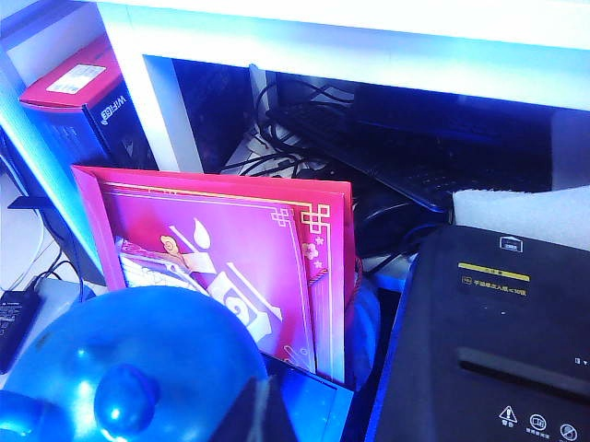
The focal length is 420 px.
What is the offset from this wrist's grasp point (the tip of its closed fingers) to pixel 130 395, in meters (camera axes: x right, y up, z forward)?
(-0.085, -0.060, 0.137)

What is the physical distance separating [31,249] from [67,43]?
0.641 metres

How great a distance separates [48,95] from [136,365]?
43.0 centimetres

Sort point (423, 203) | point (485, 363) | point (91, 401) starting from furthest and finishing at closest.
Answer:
point (423, 203)
point (485, 363)
point (91, 401)

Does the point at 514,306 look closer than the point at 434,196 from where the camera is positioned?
Yes

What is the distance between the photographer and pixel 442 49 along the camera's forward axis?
14.45 inches

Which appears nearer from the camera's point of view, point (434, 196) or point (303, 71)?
point (303, 71)

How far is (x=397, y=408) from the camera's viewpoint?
1.097ft

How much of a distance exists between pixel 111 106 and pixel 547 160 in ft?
2.050

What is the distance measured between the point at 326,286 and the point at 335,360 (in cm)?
10.6

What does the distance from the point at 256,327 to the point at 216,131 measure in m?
0.405

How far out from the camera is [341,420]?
460 mm

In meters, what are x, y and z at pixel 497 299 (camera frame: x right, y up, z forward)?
(0.182, -0.074, 0.390)

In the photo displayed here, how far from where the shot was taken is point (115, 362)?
0.271m

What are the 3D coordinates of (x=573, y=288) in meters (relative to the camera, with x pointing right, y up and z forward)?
(0.254, -0.064, 0.390)

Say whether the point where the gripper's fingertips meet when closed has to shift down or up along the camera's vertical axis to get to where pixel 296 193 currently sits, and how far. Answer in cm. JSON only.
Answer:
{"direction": "up", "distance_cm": 6.5}

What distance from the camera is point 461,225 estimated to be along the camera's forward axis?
472mm

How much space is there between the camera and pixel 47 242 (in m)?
1.067

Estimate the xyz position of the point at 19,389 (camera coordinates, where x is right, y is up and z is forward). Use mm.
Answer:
(-178, -109, 266)

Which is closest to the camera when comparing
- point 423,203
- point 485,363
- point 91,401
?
point 91,401

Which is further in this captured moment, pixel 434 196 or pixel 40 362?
pixel 434 196

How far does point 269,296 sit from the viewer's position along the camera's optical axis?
1.669 ft

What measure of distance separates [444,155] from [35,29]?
0.622 m

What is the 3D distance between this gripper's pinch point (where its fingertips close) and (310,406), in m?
0.417

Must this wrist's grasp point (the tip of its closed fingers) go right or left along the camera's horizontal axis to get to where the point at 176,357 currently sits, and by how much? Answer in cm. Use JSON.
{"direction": "left", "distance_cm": 7.5}

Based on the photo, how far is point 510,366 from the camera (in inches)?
13.47

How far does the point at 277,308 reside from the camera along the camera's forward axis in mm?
511
